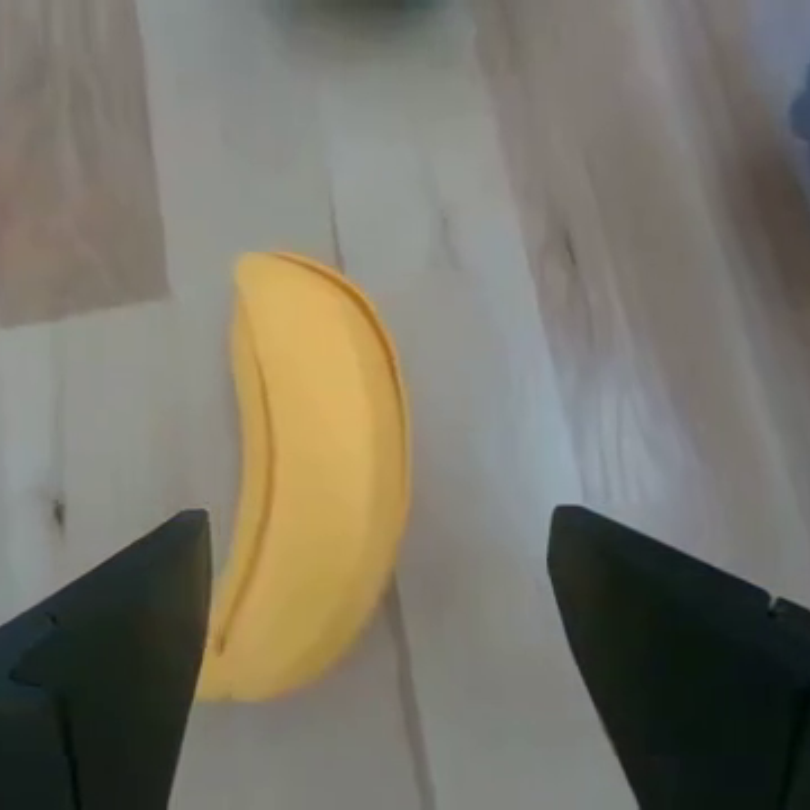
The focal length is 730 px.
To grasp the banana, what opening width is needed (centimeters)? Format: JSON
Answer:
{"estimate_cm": 3.4}
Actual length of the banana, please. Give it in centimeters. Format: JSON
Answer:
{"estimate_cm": 8.5}
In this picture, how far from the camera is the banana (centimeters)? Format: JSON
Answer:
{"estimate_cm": 13.8}
